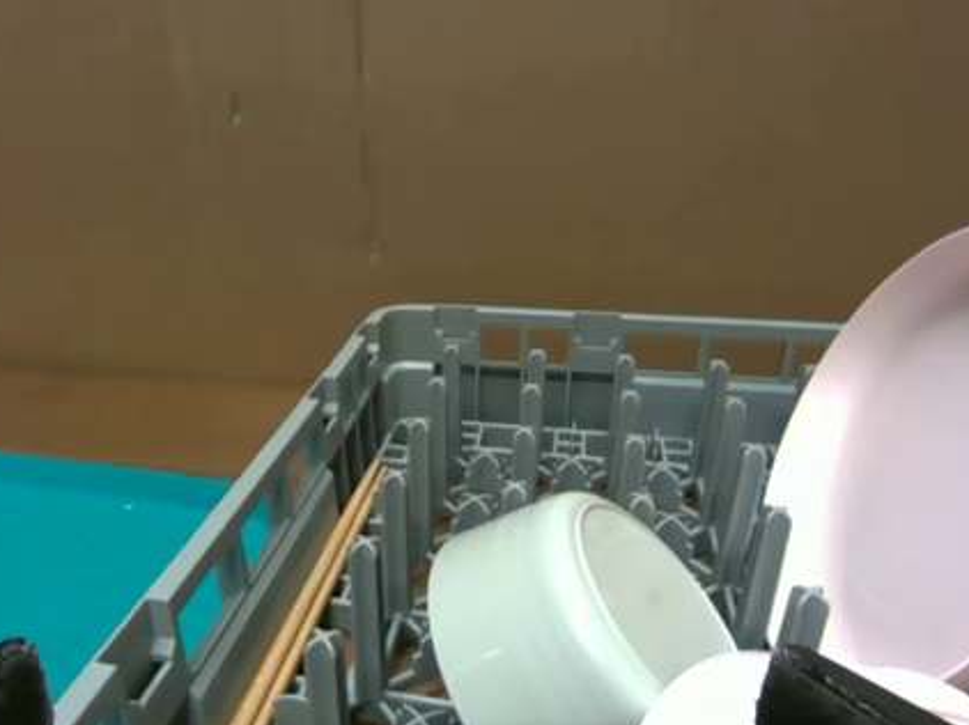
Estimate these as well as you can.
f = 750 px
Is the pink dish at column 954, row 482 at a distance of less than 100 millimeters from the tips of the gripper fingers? No
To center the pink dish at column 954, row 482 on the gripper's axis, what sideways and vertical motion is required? Right 207 millimeters, down 69 millimeters
